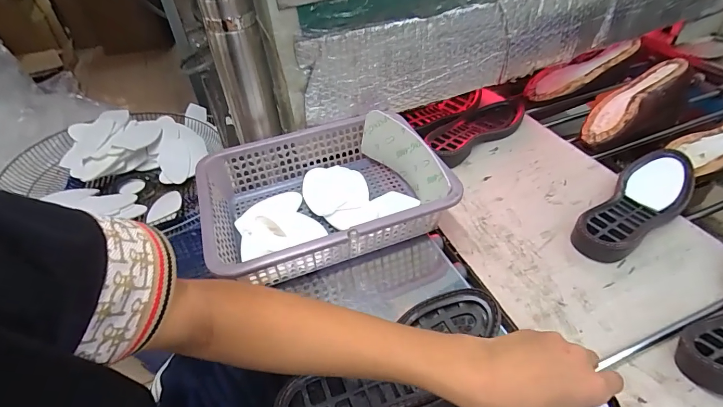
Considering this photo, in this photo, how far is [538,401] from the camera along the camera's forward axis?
276 mm

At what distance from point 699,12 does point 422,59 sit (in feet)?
2.155

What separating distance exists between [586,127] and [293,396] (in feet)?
2.195

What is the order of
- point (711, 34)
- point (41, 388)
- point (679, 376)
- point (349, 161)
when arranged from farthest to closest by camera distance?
1. point (711, 34)
2. point (349, 161)
3. point (679, 376)
4. point (41, 388)

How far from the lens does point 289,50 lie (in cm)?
51.6

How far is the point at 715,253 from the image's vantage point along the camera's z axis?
20.21 inches

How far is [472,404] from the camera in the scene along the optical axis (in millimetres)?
275

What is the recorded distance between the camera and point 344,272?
0.512m

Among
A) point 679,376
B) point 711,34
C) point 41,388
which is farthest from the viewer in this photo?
point 711,34

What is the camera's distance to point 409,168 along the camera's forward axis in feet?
1.883

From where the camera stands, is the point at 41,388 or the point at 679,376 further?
the point at 679,376

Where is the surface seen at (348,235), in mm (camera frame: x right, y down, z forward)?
(-15, 37, 437)

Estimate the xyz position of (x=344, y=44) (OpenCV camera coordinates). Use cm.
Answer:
(-2.4, -22.7, 53.6)

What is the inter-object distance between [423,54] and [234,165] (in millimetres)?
340

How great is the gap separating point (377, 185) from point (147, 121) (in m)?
0.668

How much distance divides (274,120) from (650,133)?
700mm

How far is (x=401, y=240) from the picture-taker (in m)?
0.515

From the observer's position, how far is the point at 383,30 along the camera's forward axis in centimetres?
54.6

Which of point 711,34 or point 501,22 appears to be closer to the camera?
point 501,22

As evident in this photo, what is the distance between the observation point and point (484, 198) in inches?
24.09

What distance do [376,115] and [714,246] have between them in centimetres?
51.0

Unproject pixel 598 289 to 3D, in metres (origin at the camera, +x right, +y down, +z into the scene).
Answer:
(0.306, 0.111, 0.483)
